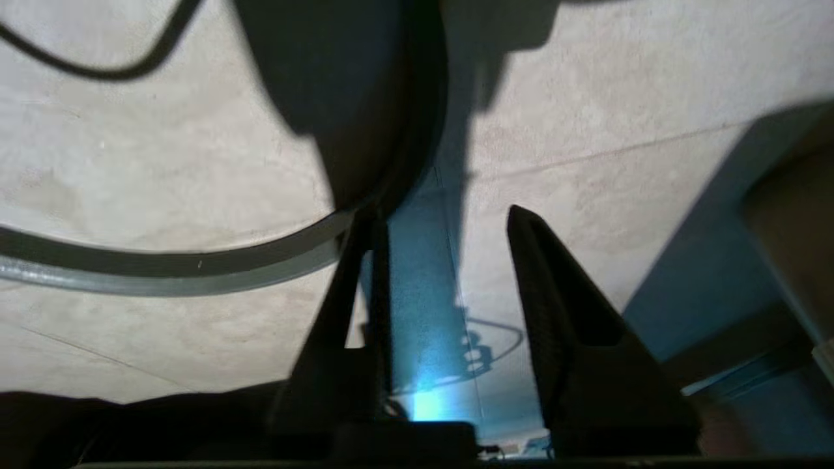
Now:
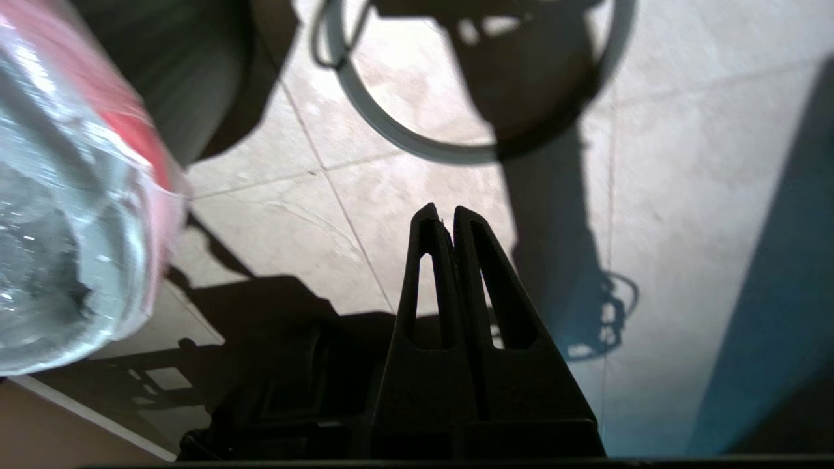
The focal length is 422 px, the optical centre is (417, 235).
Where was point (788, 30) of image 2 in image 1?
[711, 86]
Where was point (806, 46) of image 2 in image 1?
[732, 106]
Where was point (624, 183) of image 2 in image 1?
[472, 264]
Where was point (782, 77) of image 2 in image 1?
[691, 144]
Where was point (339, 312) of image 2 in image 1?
[121, 403]
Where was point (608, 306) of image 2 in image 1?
[473, 352]
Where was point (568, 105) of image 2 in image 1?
[362, 195]
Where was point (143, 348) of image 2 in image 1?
out of view
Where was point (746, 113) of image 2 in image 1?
[637, 185]
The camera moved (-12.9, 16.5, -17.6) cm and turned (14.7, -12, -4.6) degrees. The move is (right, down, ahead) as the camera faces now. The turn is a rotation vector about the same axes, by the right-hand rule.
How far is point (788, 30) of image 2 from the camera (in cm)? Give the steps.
Same point in image 1: (711, 86)
Lens distortion: small
Corrected for the turn = (711, 86) rotated by (-14.7, 12, 4.6) degrees = (854, 214)
Disparity in y = 214 - 30 = 184 px
Pixels from centre = 214 - 235 = -21 px
Depth = (focal length × move down - pixels from centre × move ahead) / disparity = (422 × 16.5 - (-21) × (-17.6)) / 184 = (6963 - 369.6) / 184 = 6593.4 / 184 = 35.8 cm
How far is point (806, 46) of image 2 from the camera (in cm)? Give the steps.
Same point in image 1: (732, 106)
Lens distortion: small
Corrected for the turn = (732, 106) rotated by (-14.7, 12, 4.6) degrees = (886, 237)
Disparity in y = 237 - 46 = 191 px
Pixels from centre = 237 - 235 = 2 px
Depth = (focal length × move down - pixels from centre × move ahead) / disparity = (422 × 16.5 - 2 × (-17.6)) / 191 = (6963 - (-35.2)) / 191 = 6998.2 / 191 = 36.6 cm
